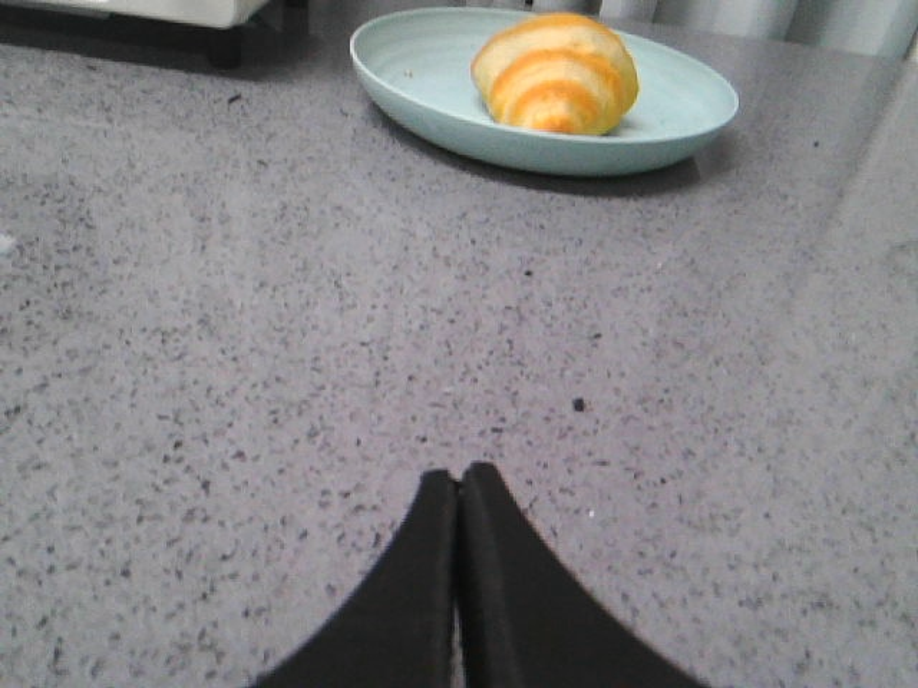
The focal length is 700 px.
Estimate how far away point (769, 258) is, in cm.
28.5
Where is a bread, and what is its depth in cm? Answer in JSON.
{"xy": [558, 75], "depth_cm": 32.4}
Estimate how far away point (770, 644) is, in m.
0.15
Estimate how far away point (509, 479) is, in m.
0.18
